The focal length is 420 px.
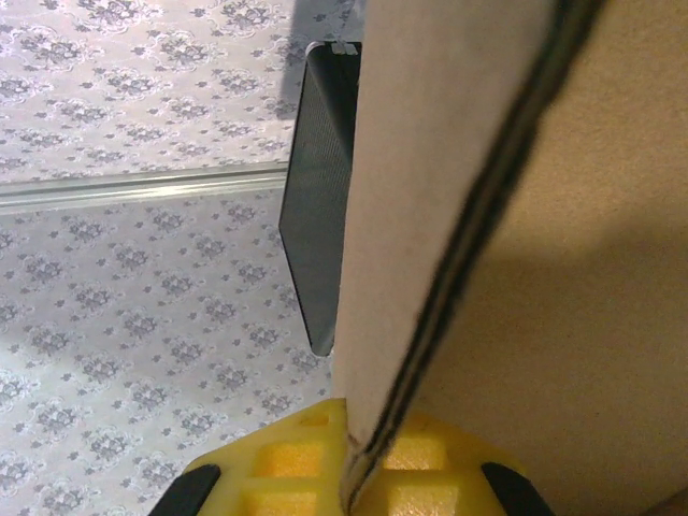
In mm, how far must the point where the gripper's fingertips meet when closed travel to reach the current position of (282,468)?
24

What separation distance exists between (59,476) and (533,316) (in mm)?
730

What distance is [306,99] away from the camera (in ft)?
1.258

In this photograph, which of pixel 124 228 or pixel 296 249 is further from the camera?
pixel 124 228

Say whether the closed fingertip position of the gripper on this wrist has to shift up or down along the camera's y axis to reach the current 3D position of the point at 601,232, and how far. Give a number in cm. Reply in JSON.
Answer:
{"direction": "up", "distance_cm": 4.4}

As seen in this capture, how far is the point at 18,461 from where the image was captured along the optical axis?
0.598 meters

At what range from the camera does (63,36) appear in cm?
41.7

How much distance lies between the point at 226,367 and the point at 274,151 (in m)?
0.385

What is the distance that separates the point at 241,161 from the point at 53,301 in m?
0.382

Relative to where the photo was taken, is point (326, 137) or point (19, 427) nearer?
point (326, 137)

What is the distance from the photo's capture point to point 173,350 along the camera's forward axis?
27.24 inches

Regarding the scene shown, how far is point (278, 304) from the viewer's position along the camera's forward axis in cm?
75.9

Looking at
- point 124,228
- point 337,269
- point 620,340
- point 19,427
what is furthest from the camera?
point 124,228

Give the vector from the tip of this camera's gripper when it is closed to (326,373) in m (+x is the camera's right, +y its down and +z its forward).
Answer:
(-0.035, 0.170, 0.656)

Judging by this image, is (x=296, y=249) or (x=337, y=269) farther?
(x=296, y=249)

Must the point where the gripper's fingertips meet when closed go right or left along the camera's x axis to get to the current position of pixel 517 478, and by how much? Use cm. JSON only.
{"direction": "right", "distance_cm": 2.3}

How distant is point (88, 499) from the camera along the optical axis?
609mm

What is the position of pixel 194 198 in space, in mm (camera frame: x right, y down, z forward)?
(-277, -110, 767)

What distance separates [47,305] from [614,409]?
2.493ft

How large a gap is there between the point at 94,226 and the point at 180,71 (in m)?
0.351

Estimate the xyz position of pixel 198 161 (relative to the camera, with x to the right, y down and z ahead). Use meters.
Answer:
(-0.255, -0.168, 0.726)

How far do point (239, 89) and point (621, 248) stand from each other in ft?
1.736

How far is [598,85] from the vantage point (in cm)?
11.8

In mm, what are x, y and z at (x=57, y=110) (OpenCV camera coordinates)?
(-360, -185, 519)

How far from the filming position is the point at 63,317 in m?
0.660

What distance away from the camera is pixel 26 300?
65.1cm

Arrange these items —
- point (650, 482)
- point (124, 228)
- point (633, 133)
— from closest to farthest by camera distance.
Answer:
point (633, 133), point (650, 482), point (124, 228)
